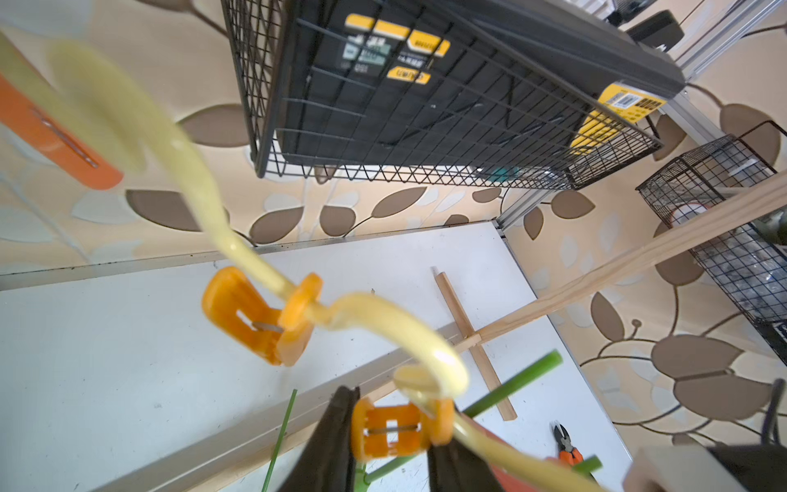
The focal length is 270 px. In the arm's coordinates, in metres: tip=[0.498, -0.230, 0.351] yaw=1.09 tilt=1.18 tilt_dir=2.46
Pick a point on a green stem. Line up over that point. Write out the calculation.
Green stem: at (283, 429)
Where the gripper would land: (392, 400)
Gap right in the picture: about 0.006 m, ignoring height (the point only appears left of the landing spot because of the viewpoint)
Gap up in the picture: about 0.023 m, ignoring height (the point only appears below the landing spot because of the viewpoint)
Picture right, in the arm's axes = (cos(yaw), sin(yaw)) = (cos(1.09), sin(1.09)) = (0.462, 0.887)
Picture up, in the arm's axes = (-sin(yaw), cos(yaw)) = (-0.887, 0.462)
Move = gap right * picture right + gap up * picture up = 0.006 * (0.462, 0.887) + 0.023 * (-0.887, 0.462) = (-0.018, 0.016) m
Target = tip + move = (0.498, -0.230) + (-0.018, 0.016) = (0.480, -0.214) m
Length of the move = sqrt((-0.018)^2 + 0.016^2) = 0.024 m
Lined up before moving (within 0.02 m)? 0.024 >= 0.02, so no
